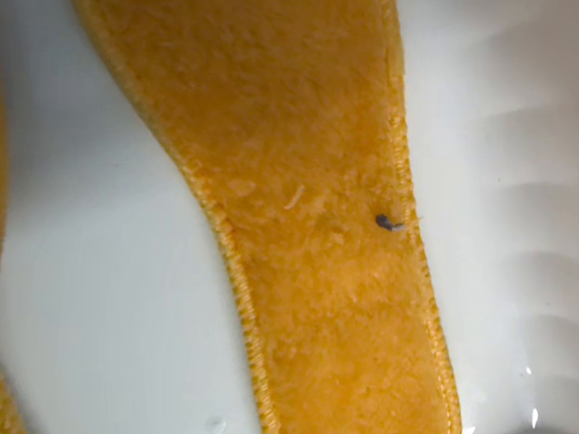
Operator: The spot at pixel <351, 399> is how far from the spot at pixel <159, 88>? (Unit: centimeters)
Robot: Approximately 9.6 centimeters.
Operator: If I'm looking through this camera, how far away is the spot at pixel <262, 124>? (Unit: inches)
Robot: Approximately 6.0 inches.
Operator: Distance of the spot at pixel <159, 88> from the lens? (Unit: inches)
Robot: Approximately 6.0 inches.
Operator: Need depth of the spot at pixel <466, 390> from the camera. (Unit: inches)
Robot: Approximately 7.0 inches.
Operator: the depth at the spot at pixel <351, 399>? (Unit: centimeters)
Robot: Approximately 16.5 centimeters.
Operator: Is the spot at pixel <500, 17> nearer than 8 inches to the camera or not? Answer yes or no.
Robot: Yes.
